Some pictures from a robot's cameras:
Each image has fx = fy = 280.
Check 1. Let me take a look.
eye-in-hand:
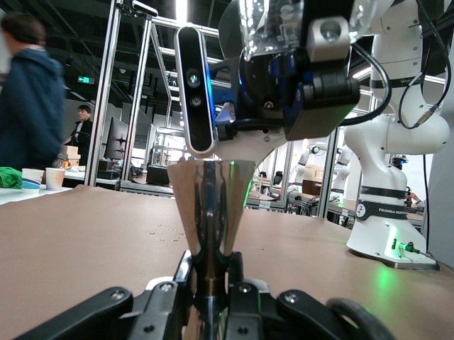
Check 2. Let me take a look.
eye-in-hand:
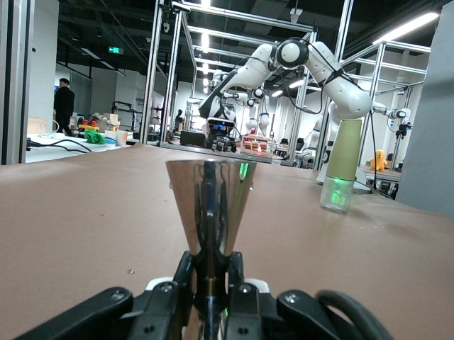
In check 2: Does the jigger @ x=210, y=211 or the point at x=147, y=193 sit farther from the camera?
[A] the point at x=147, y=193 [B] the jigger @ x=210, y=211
[A]
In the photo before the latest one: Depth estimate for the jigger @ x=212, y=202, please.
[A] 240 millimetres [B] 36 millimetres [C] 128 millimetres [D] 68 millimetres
[C]
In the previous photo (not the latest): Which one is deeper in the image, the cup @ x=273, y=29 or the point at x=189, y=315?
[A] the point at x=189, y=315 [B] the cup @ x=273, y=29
[B]
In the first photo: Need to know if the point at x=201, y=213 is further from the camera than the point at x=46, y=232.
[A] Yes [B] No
[B]
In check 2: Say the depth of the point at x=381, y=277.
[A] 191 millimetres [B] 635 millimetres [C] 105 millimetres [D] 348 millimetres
[D]
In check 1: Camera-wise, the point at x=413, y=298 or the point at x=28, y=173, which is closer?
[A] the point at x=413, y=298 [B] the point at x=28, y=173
[A]
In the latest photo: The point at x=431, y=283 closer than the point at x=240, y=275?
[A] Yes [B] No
[B]
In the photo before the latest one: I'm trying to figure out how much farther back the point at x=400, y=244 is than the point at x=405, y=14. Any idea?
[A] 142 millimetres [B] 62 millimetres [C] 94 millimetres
[C]
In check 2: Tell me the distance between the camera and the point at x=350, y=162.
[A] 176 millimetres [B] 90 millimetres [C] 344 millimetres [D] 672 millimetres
[D]
